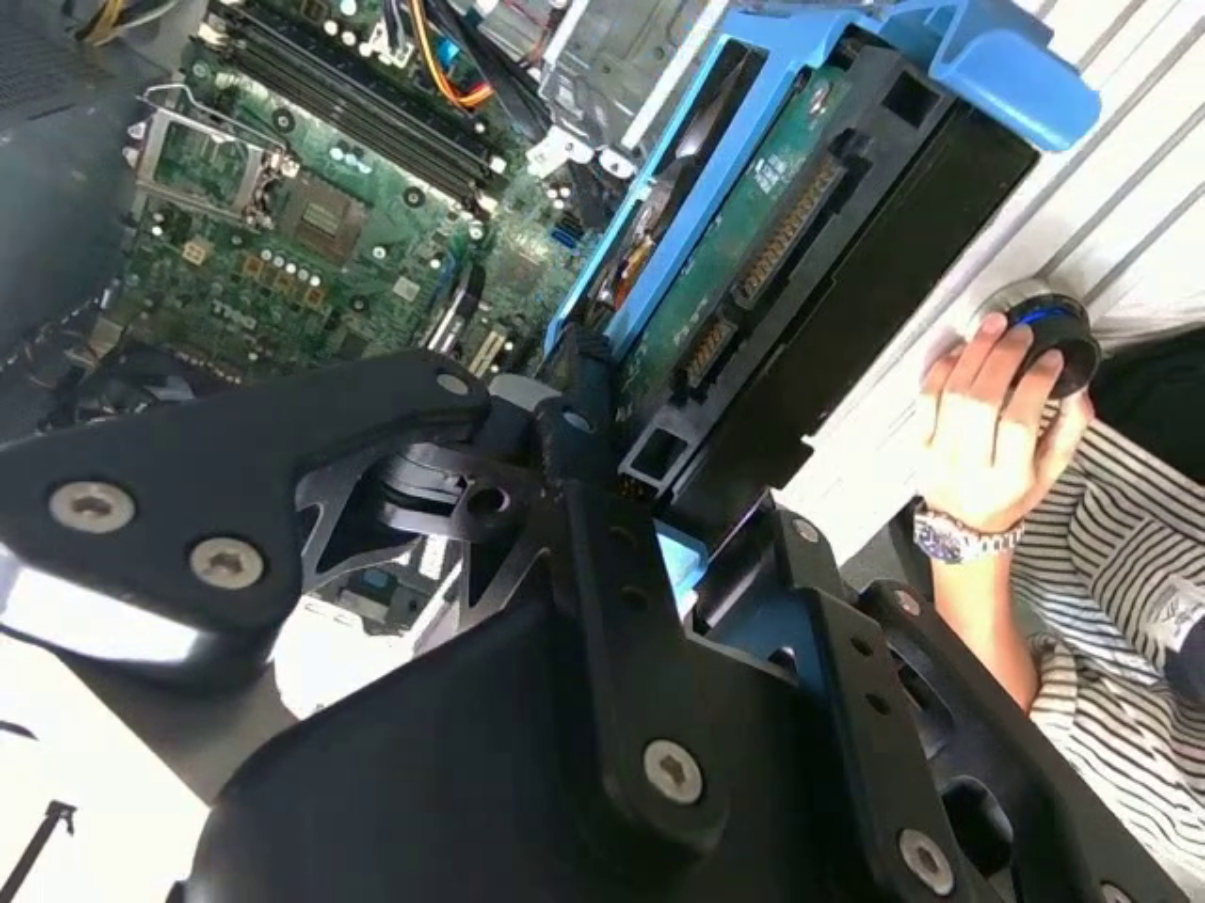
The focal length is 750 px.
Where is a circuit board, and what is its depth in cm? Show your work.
Position in the image: (759, 196)
Edge pixels: (629, 423), (845, 84)
Size in the image = √((845 − 629)² + (423 − 84)²) = 402 px
Physical size ≈ 6.1 cm
Depth = focal length × physical size ÷ size in the image = 750 × 6.1 ÷ 402 = 11.4 cm
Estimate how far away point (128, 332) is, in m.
0.44
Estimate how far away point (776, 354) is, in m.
0.11
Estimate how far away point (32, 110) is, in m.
0.29
